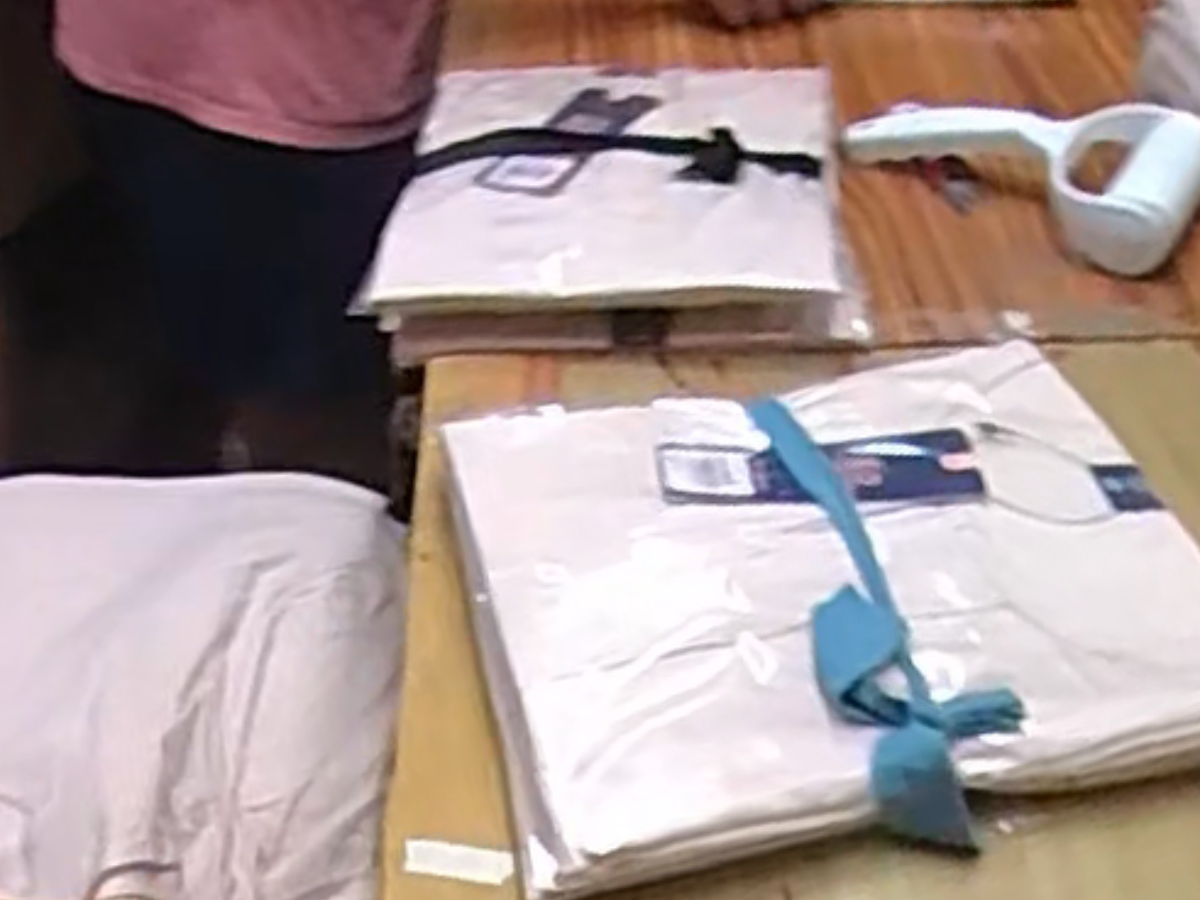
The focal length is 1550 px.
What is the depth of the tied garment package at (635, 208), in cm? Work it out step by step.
Endpoints: (358, 296), (850, 273)
True size ≈ 24.3 cm
Apparent size = √((850 − 358)² + (296 − 273)²) = 493 px
Distance from the camera = focal length × true size / apparent size = 1550 × 24.3 / 493 = 76.4 cm
